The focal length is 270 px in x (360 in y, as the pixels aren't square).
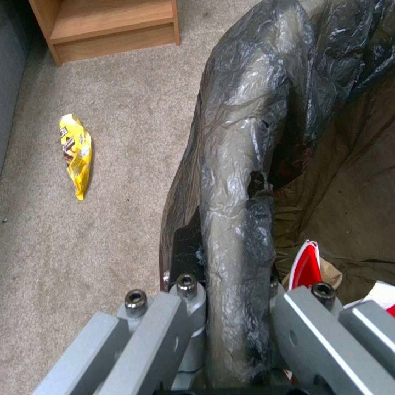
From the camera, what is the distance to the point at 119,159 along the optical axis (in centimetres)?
64.5

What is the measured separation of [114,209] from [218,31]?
1.808 feet

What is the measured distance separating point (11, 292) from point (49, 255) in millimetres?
84

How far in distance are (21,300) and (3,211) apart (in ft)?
0.63

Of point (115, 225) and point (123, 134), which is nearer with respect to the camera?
point (115, 225)

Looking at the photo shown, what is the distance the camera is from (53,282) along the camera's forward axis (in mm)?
519

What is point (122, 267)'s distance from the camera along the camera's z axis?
523mm

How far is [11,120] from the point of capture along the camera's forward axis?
28.83 inches

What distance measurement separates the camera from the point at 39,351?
1.521 ft

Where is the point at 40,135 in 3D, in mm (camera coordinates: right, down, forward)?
(-416, -123, 703)

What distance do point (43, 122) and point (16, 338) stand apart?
1.430ft

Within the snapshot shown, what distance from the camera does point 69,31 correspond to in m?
0.80

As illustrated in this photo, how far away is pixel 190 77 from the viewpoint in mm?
763

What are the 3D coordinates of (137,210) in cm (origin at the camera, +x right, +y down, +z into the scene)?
(-13.0, 2.1, 57.7)

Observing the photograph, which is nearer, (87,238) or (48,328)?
(48,328)

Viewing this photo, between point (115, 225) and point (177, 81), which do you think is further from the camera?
point (177, 81)

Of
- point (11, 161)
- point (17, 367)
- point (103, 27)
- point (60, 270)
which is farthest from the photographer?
point (103, 27)

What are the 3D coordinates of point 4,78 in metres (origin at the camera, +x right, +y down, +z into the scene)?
(-0.527, -0.245, 0.721)

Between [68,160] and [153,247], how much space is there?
0.923ft

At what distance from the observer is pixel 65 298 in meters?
0.50

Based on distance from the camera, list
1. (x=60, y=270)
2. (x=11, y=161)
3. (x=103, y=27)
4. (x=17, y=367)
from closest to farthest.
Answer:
(x=17, y=367)
(x=60, y=270)
(x=11, y=161)
(x=103, y=27)

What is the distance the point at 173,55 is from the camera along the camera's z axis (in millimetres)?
815

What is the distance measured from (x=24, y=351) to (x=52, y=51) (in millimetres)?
649
